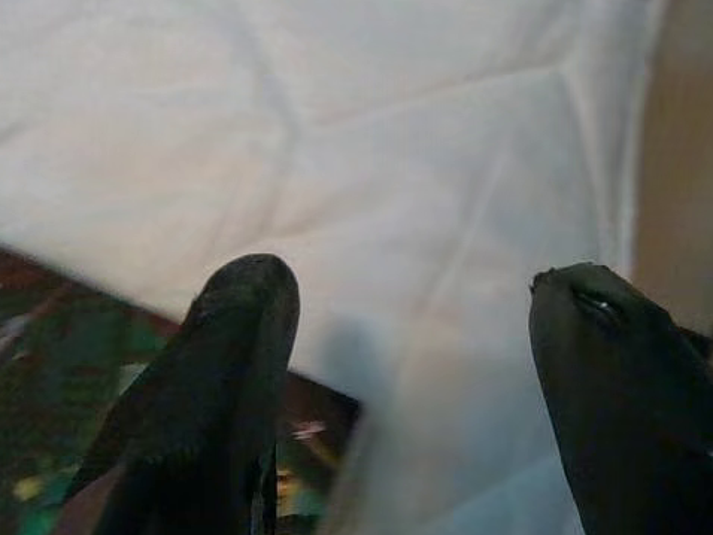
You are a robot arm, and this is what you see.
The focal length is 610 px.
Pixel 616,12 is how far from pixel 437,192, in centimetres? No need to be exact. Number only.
11

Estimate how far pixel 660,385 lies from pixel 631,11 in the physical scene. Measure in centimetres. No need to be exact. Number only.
21

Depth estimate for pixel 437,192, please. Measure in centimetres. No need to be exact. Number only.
18

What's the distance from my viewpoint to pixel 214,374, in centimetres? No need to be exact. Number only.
7

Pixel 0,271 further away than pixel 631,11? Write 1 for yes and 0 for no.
0

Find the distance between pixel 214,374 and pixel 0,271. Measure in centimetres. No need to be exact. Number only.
15

